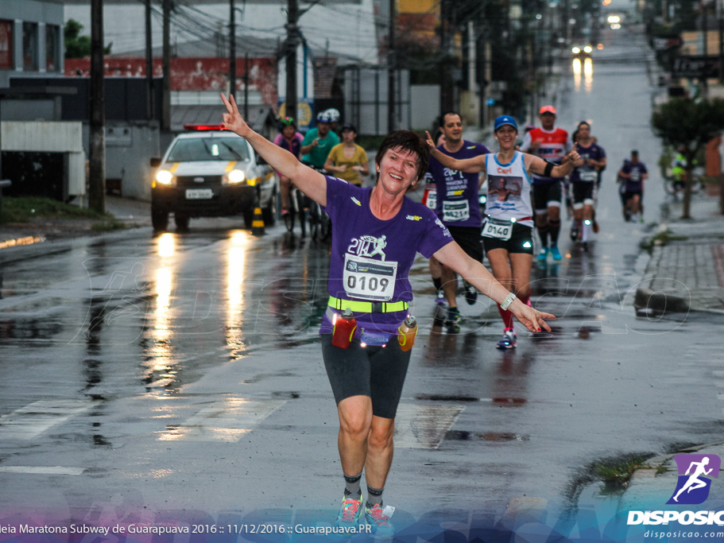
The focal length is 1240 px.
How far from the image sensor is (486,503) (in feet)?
19.6

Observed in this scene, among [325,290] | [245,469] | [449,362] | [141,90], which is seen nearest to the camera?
[245,469]

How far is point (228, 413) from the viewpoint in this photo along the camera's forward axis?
321 inches

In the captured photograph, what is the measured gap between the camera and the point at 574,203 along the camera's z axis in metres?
21.2

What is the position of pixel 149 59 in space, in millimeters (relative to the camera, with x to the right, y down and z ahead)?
(-7791, -7792, 45699)

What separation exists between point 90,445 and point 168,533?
1.93 m

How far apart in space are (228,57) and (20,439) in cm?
6980

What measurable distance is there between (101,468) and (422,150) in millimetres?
2455

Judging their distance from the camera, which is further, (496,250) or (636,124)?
(636,124)

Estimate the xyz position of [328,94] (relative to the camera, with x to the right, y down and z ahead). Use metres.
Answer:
(-1.98, -10.50, 73.65)

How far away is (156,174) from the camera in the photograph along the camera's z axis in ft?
80.1

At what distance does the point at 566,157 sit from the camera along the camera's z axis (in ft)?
35.0

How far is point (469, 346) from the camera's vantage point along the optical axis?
11312mm

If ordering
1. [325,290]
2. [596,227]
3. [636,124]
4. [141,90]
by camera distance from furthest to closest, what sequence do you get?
1. [636,124]
2. [141,90]
3. [596,227]
4. [325,290]

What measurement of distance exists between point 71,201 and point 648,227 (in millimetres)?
16612

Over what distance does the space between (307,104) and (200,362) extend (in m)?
33.7

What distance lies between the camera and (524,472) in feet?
21.7

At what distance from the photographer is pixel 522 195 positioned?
1114 centimetres

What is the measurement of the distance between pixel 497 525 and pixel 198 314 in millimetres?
7806

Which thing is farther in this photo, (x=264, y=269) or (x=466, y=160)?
(x=264, y=269)

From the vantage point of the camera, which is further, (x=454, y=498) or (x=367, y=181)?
(x=367, y=181)

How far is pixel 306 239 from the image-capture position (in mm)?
22573

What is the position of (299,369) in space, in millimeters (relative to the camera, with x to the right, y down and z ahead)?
(-502, 782, 9950)
